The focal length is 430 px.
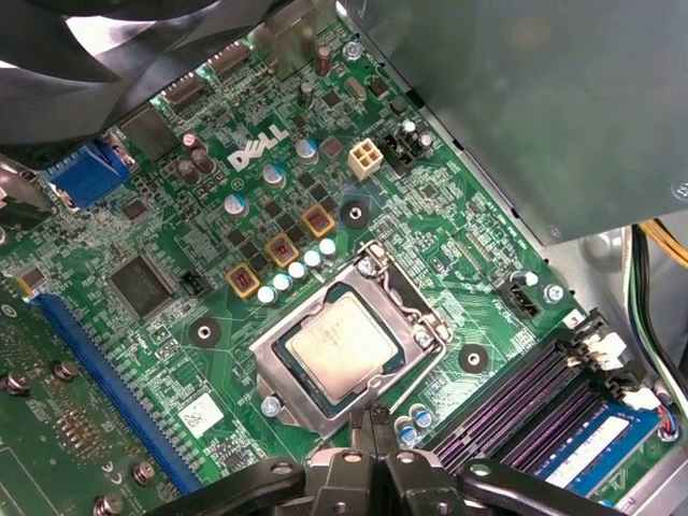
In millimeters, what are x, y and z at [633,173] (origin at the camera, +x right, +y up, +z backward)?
(84, 26, -123)

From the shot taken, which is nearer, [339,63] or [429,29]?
[429,29]

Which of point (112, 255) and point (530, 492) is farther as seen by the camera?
point (112, 255)

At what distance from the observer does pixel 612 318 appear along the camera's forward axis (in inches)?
7.31

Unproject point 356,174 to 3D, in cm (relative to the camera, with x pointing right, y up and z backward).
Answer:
(0.5, 3.6, -17.4)

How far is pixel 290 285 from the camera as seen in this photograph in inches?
6.48

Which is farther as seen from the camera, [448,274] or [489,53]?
[448,274]

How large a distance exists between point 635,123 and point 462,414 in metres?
0.12

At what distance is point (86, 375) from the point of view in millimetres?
145

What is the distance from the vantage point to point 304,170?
0.574 ft

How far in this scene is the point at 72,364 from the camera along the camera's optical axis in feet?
0.45

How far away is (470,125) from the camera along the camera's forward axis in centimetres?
17.4

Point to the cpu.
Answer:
(335, 344)

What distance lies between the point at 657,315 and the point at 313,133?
0.568ft

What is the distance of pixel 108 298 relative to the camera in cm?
16.2

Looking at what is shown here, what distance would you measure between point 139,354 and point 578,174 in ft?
0.56

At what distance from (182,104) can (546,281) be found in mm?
167

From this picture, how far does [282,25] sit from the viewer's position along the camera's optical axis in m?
0.15
